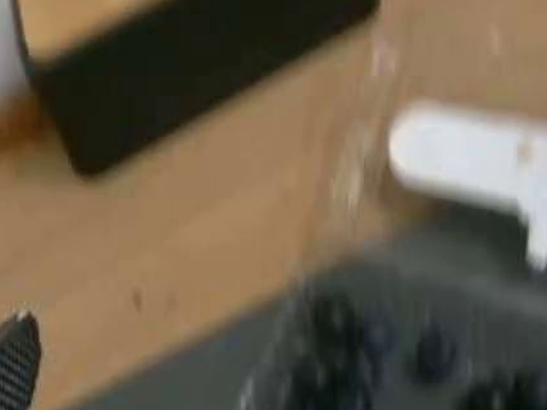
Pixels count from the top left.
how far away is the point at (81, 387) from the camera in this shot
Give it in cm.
about 34.7 centimeters
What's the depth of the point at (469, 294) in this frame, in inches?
about 12.6 inches
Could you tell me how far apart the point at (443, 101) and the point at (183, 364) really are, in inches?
about 8.5 inches
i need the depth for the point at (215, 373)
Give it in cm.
about 33.7 centimeters
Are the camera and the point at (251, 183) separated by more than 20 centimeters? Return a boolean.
true
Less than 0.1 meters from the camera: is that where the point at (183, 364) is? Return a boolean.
false
